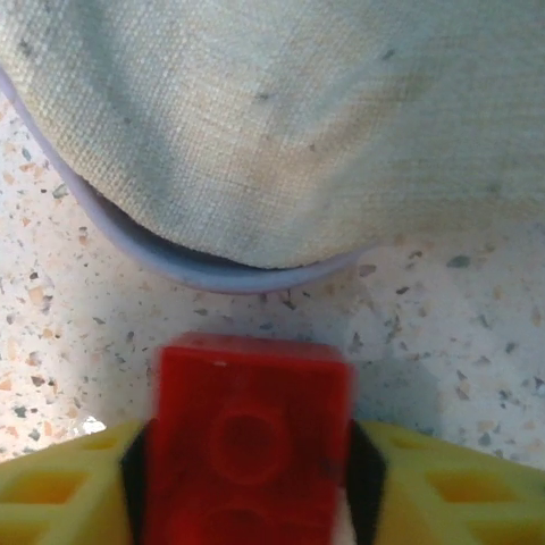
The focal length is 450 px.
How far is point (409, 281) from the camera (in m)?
0.092
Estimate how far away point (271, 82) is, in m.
0.073
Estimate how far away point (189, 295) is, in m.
0.096
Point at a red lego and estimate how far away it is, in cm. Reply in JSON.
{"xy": [248, 434], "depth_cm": 7.8}
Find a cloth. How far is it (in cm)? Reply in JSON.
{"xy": [268, 133], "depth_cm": 7.4}
